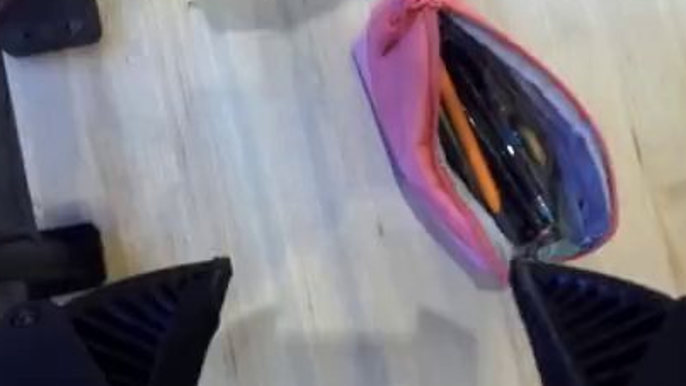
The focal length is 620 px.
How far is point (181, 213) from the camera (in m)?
0.450
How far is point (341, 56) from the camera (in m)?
0.470
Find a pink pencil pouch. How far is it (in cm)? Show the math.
Pixel: (552, 223)
Edges: (372, 14), (581, 254)
Apparent size = √((581 - 372)² + (254 - 14)²) = 318 px
Real size ≈ 22.1 cm
Distance = focal length × real size / apparent size = 620 × 22.1 / 318 = 43.1 cm
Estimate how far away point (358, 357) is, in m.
0.454
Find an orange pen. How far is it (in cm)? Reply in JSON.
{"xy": [468, 143], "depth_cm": 42.8}
